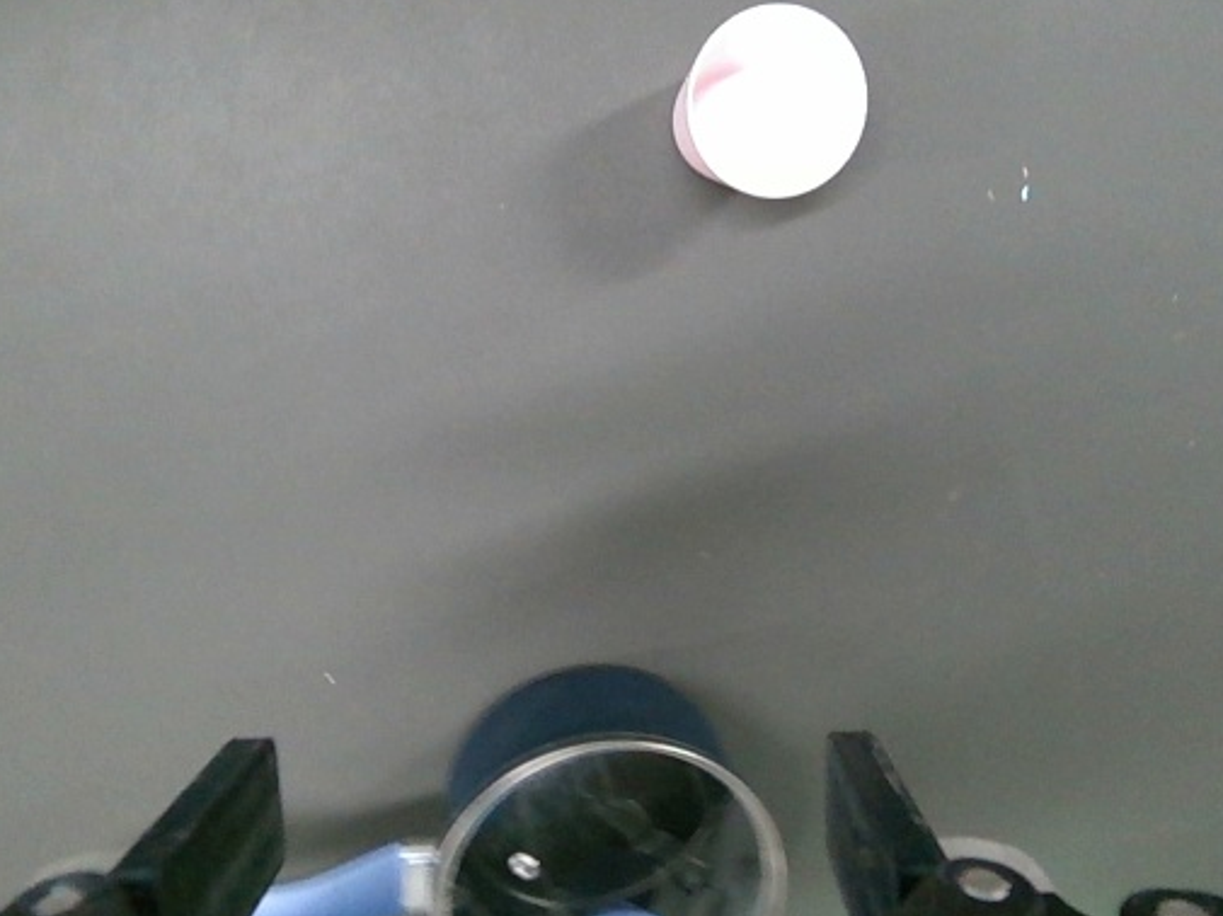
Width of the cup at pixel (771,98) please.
About 7.4 centimetres
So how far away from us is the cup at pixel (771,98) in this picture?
About 38.2 centimetres
